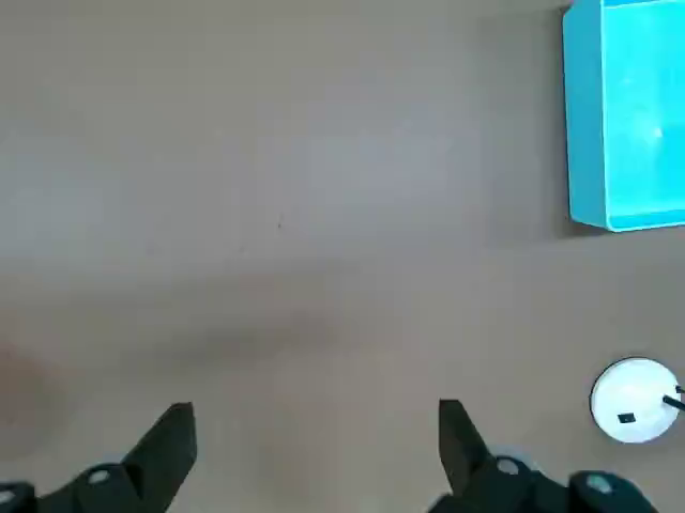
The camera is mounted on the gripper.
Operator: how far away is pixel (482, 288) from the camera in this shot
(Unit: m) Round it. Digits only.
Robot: 0.60
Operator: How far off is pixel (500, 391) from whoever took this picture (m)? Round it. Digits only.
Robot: 0.62
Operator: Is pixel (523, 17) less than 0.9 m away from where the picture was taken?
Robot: Yes.
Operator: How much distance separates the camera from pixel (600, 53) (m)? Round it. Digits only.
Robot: 0.49
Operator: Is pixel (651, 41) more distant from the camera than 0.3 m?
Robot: Yes.
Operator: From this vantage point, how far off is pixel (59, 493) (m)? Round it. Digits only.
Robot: 0.10
